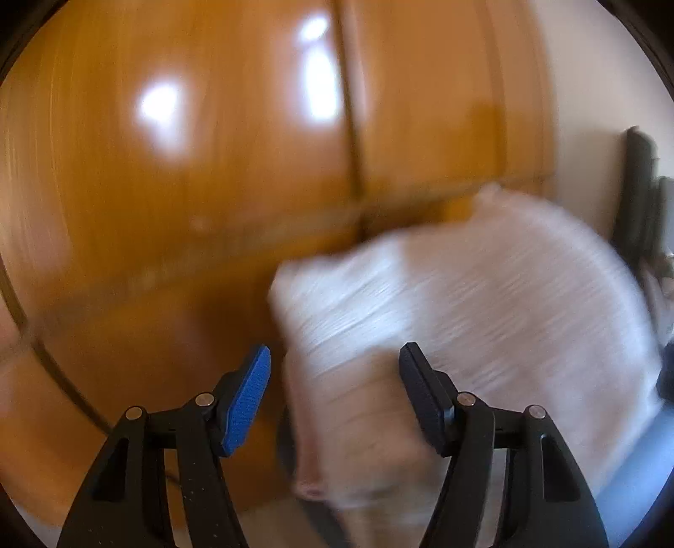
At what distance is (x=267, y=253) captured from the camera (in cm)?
23.4

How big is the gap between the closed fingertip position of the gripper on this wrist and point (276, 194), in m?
0.15

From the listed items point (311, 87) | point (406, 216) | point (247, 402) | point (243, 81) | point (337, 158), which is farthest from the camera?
point (406, 216)

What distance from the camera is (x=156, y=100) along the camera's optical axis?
126mm

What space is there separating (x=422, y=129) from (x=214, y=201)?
0.835 feet

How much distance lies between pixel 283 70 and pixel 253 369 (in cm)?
22.7

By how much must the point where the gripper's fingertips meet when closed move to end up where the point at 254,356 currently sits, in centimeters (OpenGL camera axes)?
(-3.3, 0.3, 2.9)

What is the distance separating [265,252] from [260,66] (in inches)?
6.74

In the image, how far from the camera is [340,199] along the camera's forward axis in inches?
9.89

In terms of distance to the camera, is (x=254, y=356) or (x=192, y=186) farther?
(x=192, y=186)

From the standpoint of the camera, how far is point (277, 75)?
0.17 m

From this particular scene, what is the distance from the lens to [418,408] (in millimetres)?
84

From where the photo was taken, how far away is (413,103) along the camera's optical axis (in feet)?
0.80

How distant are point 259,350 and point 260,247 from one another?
14.0cm

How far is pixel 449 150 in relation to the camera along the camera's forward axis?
1.004ft

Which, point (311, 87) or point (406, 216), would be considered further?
point (406, 216)

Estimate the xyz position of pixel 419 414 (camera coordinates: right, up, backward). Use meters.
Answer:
(0.032, -0.050, -0.084)

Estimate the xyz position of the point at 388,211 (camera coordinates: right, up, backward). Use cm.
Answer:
(6.4, 8.0, -28.9)

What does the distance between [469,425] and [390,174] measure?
0.27 metres

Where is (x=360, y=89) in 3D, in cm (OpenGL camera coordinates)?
(2.8, 19.1, -20.7)

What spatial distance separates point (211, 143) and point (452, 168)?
1.033 ft

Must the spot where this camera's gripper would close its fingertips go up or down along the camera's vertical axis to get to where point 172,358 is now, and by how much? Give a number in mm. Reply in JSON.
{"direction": "down", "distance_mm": 46}

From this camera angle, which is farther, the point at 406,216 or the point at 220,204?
the point at 406,216

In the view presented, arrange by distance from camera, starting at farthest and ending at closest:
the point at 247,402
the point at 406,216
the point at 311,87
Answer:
the point at 406,216 > the point at 311,87 > the point at 247,402

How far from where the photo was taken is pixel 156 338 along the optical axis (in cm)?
20.3

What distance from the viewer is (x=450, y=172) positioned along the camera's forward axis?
321mm

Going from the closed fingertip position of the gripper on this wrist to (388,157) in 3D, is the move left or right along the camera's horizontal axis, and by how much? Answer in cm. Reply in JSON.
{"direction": "right", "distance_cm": 6.2}
